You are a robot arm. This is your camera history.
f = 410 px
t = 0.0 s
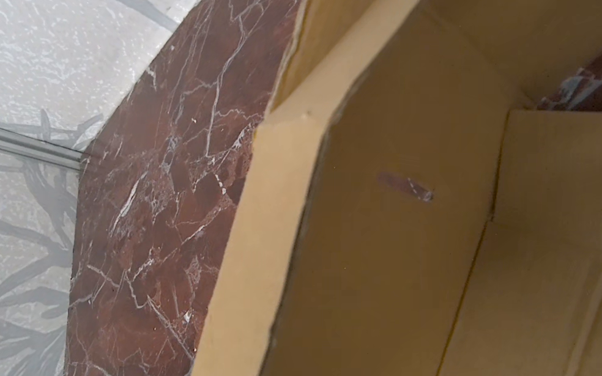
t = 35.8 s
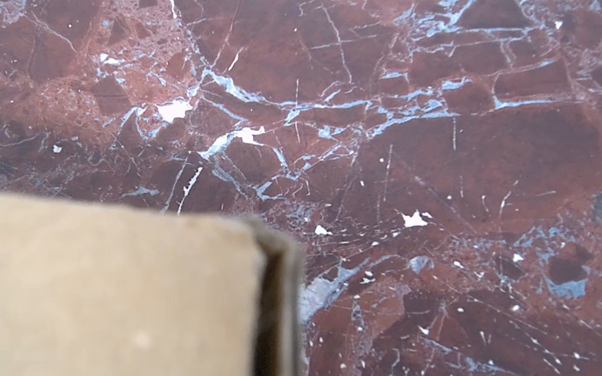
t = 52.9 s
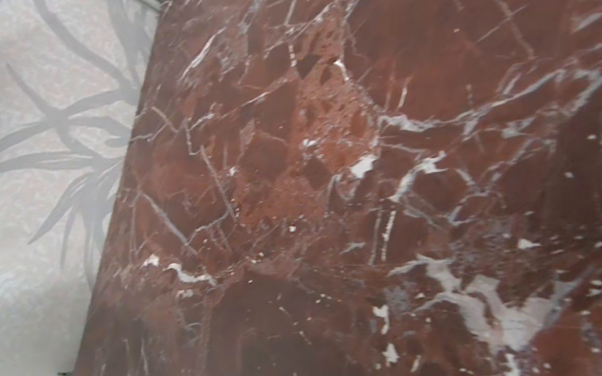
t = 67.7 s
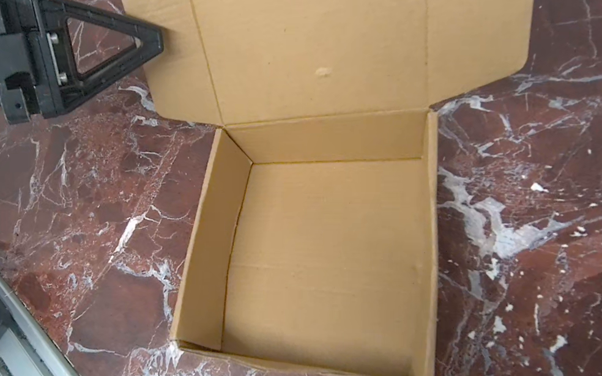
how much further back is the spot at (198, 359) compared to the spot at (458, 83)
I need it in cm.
3.9cm.
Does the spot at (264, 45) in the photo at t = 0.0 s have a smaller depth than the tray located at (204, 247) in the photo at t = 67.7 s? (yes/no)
No.
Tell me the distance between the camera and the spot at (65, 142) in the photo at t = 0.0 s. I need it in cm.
76.8cm.
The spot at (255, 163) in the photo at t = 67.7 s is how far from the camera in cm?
35.2cm.
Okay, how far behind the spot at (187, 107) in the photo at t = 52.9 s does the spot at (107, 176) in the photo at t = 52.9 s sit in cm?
19.9cm.
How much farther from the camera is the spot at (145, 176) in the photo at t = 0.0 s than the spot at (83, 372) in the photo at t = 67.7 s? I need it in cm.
20.4cm.
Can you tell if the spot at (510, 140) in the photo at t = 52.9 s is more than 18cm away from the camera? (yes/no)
Yes.
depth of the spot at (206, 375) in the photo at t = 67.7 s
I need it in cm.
29.1cm.
